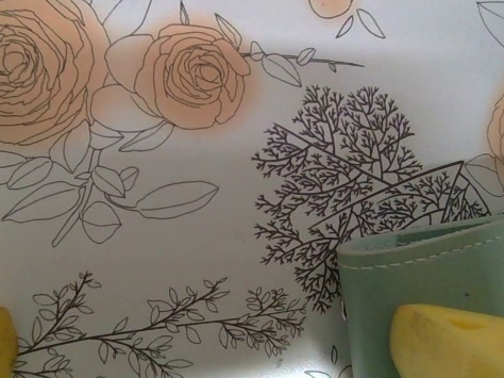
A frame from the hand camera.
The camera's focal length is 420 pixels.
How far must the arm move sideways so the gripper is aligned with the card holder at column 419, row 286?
right by 4.7 cm
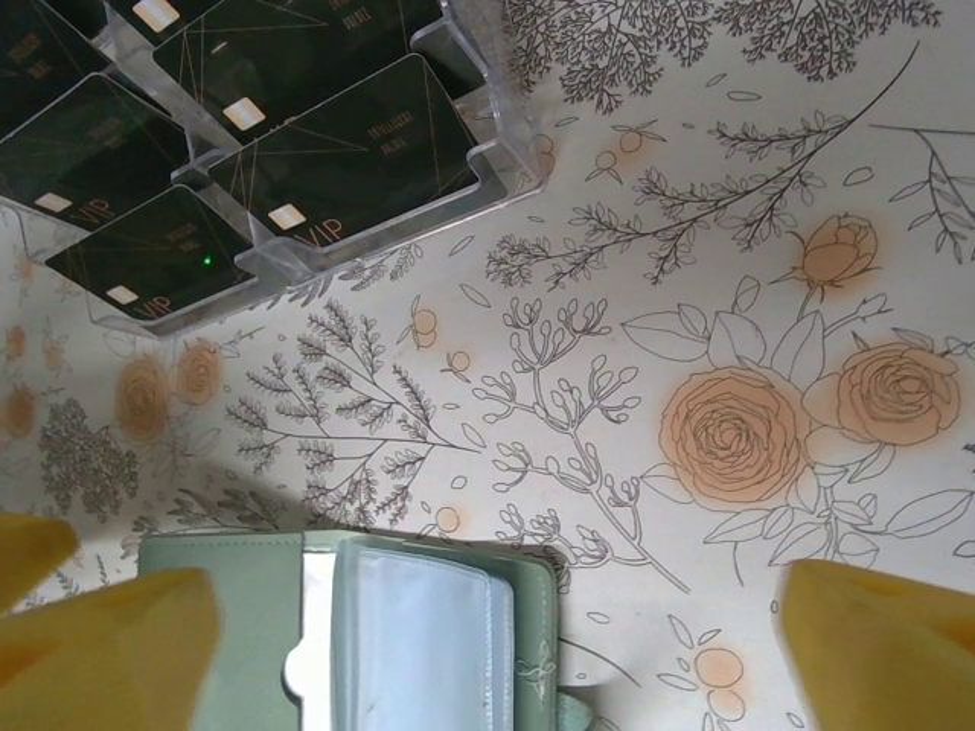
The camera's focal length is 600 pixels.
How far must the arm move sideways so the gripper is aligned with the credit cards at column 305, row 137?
left by 5.6 cm
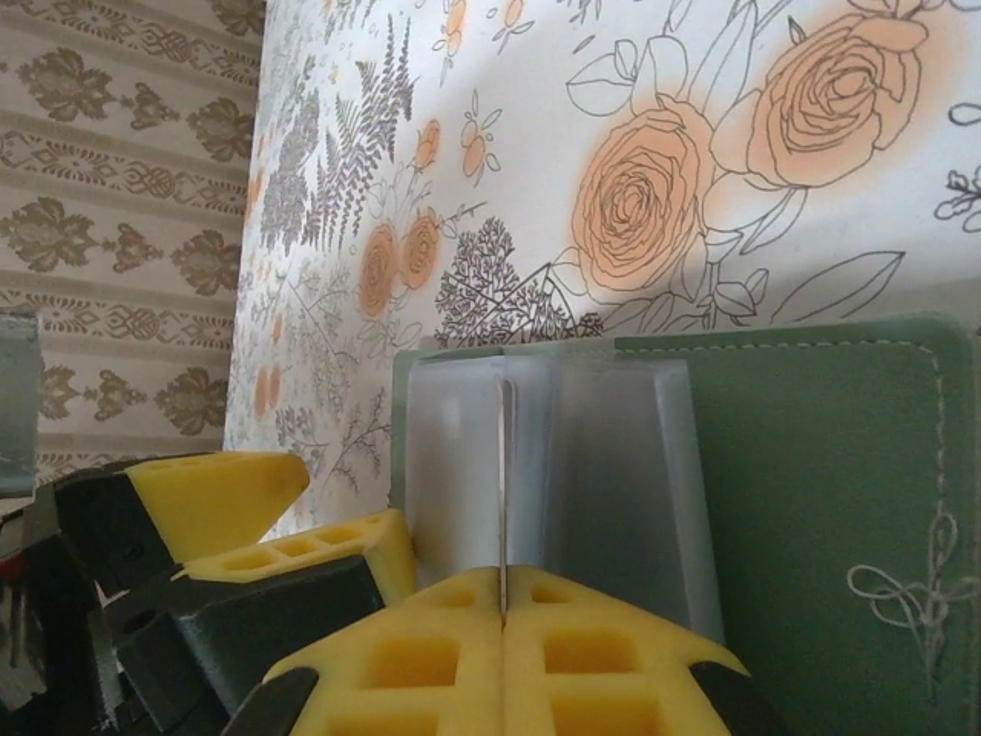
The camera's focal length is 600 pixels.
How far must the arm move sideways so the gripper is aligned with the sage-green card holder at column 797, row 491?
right by 4.3 cm
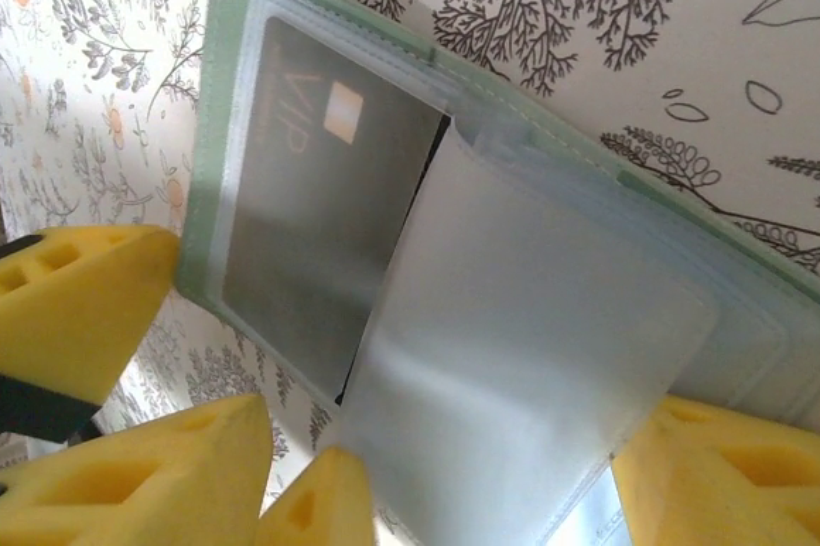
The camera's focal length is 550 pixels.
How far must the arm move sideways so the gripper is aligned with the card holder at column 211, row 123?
left by 5.7 cm
